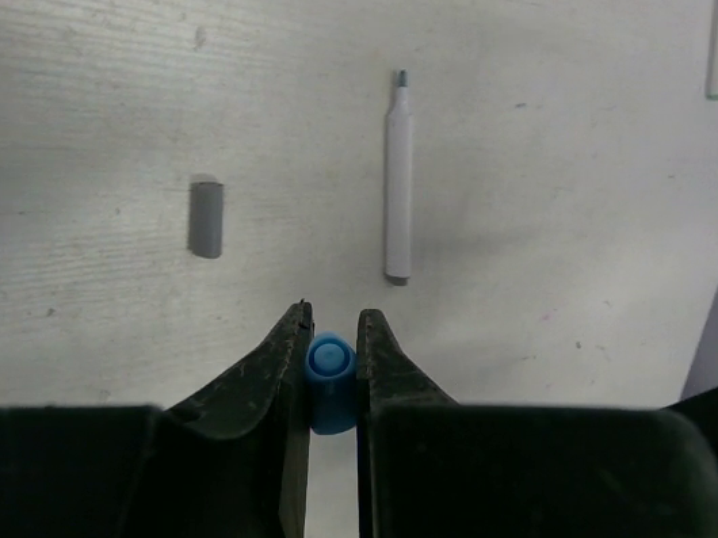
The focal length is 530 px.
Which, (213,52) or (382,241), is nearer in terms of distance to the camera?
(213,52)

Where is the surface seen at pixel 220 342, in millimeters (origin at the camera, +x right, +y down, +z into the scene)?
(-65, 34, 250)

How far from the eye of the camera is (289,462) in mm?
88

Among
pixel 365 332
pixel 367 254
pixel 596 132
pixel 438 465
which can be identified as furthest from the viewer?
pixel 596 132

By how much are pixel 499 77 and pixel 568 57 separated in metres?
0.062

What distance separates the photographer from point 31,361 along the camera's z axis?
0.669 feet

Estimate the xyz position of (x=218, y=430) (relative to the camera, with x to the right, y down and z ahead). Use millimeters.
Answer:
(-17, 20, 66)

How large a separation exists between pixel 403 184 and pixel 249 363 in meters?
0.187

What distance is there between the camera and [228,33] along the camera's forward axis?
20.5cm

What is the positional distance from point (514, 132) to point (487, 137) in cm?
2.4

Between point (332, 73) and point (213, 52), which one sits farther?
point (332, 73)

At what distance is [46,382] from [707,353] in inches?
28.90

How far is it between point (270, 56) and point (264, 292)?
0.106 m

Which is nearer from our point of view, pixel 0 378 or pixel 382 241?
pixel 0 378

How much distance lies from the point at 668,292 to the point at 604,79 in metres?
0.274

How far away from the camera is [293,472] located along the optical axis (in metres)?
0.095

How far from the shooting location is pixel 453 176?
0.303 meters

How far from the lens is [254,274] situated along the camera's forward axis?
0.815 feet

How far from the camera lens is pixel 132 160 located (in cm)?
20.0

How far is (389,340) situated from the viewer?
11.5 cm

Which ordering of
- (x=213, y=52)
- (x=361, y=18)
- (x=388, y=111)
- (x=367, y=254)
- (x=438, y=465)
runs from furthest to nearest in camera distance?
1. (x=367, y=254)
2. (x=388, y=111)
3. (x=361, y=18)
4. (x=213, y=52)
5. (x=438, y=465)

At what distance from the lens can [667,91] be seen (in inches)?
15.97

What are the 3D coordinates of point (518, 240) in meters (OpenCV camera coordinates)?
(0.107, -0.019, 0.357)
